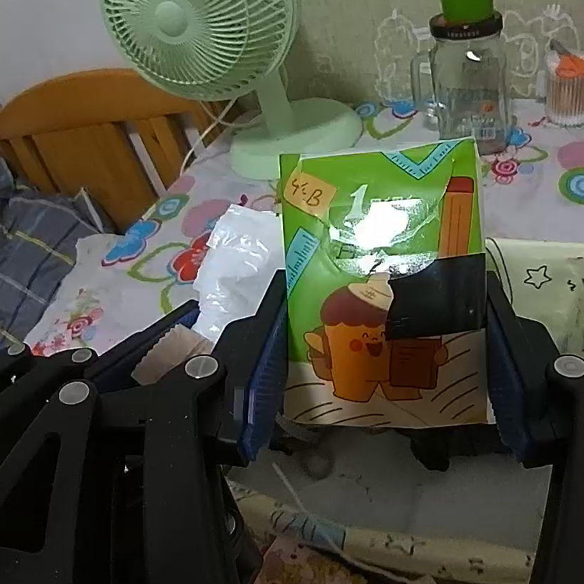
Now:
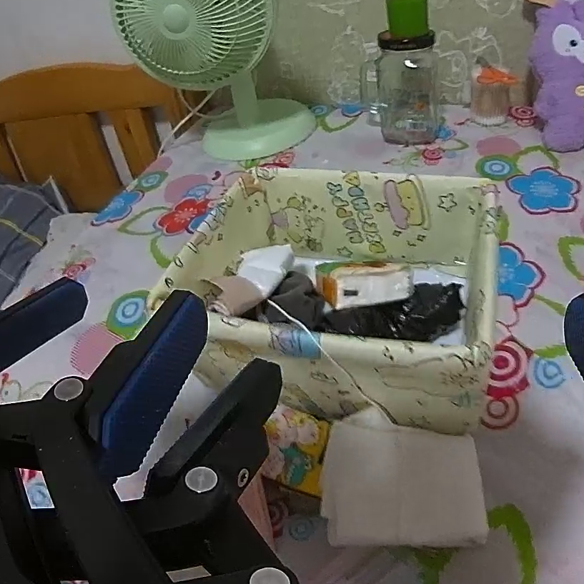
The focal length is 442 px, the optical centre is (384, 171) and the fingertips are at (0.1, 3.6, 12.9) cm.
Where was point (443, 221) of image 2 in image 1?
[531, 298]
